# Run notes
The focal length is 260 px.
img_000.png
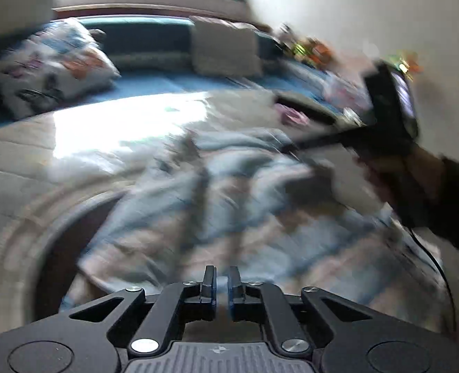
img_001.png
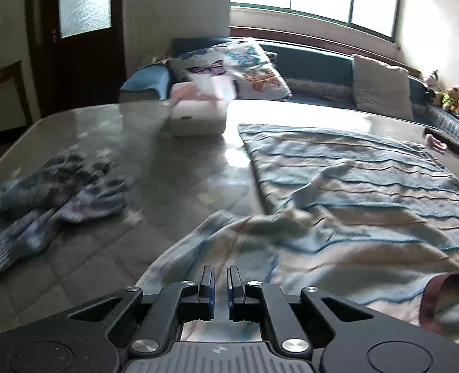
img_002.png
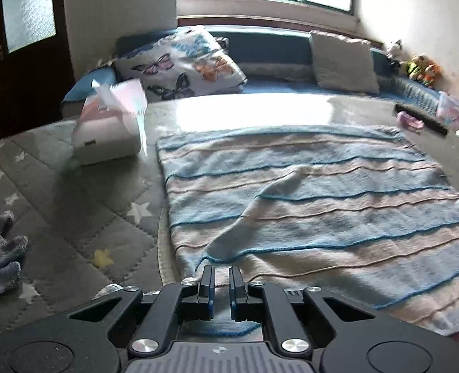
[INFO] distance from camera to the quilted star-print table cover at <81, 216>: 9.0 in
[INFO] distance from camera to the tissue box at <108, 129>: 10.9 in
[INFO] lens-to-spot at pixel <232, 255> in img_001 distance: 8.0 in
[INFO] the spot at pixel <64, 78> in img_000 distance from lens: 38.3 in
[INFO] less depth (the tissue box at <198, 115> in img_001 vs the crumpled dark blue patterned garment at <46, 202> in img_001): the crumpled dark blue patterned garment
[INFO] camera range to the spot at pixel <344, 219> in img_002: 9.3 in
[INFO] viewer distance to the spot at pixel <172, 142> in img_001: 14.8 in
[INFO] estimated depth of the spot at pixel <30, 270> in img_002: 6.8 in
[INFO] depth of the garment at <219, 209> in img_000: 10.2 in
